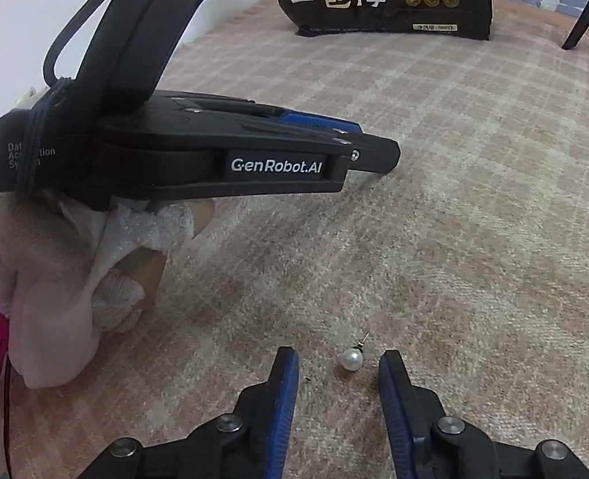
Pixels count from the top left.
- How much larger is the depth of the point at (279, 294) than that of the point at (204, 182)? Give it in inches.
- ~2.4 in
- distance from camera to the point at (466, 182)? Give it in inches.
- ~6.4 in
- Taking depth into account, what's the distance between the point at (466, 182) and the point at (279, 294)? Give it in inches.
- ~4.3 in
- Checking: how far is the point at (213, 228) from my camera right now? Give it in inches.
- ~7.7 in
